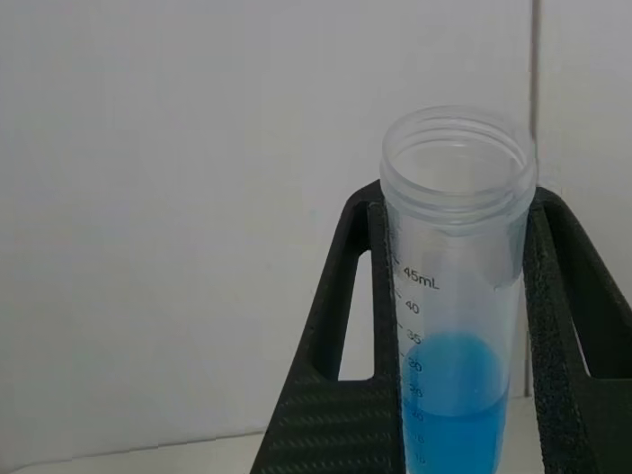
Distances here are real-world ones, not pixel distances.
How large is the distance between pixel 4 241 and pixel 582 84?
317mm

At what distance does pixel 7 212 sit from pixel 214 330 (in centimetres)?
12.9

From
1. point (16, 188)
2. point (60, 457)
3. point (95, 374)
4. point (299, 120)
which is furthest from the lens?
point (60, 457)

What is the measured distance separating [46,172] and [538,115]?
0.251m

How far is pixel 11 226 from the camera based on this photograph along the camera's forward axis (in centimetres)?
33.9

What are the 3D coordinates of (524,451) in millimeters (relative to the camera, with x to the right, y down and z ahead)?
(136, 140, 364)

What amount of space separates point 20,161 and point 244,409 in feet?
0.707

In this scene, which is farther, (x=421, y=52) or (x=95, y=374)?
(x=95, y=374)

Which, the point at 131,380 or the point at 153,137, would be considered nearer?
the point at 153,137

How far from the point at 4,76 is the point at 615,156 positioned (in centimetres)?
30.1

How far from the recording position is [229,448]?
44.1 centimetres

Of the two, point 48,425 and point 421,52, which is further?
point 48,425

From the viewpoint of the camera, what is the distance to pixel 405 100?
277 mm

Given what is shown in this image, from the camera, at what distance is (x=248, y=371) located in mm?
399

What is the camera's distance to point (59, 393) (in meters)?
0.423

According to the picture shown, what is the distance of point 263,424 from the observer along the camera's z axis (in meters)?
0.433

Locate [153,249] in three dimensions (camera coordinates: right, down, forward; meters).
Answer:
(-0.088, 0.007, 0.341)

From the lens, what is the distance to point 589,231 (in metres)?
0.318

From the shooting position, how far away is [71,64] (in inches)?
11.06

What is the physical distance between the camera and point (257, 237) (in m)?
0.332

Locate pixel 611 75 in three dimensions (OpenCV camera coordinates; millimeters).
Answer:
(144, -79, 261)

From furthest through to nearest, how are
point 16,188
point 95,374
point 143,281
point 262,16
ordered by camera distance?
point 95,374, point 143,281, point 16,188, point 262,16

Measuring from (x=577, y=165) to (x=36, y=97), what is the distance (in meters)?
0.270
